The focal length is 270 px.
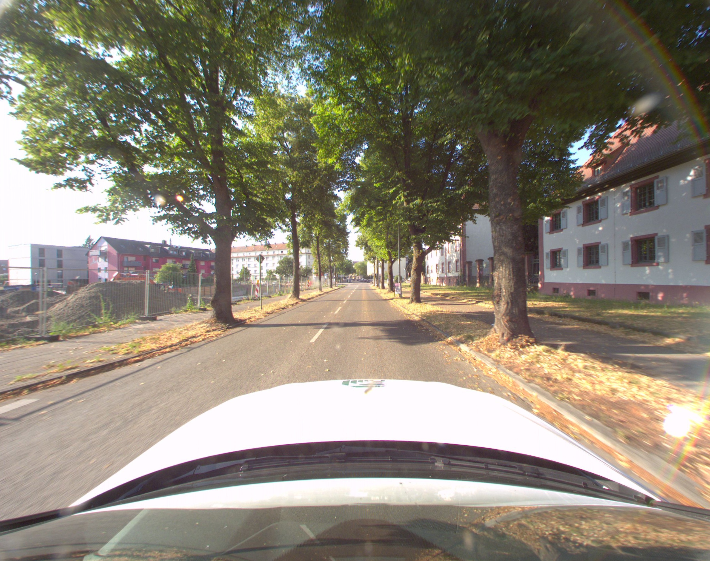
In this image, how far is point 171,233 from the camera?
33.2 feet

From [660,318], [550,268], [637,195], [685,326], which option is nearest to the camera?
[685,326]

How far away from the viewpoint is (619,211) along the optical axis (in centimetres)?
1578

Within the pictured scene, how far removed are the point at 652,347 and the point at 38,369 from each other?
38.0 ft

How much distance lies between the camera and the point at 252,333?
8.59 m

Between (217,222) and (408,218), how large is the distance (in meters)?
9.28

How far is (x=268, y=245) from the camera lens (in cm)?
2256

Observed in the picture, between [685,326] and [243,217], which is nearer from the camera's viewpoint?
[685,326]

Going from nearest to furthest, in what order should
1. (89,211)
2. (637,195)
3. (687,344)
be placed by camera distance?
(687,344)
(89,211)
(637,195)

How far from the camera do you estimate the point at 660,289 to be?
1364 centimetres

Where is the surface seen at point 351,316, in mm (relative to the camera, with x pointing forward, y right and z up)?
(11726, -398, -1639)

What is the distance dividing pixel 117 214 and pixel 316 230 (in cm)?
1614

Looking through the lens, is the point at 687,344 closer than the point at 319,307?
Yes

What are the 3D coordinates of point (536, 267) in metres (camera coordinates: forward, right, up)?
(25.00, 16.60, 1.06)

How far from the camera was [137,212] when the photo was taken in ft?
35.8

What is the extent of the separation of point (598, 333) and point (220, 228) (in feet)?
39.3

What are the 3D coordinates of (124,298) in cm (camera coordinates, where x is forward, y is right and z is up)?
(1984, -1761, -148)

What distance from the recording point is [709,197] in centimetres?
1168

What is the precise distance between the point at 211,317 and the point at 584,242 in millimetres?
23521

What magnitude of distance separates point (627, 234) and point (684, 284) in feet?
12.7

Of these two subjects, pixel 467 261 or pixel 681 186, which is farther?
pixel 467 261

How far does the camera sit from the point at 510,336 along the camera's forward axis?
511cm

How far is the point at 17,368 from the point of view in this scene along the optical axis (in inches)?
198
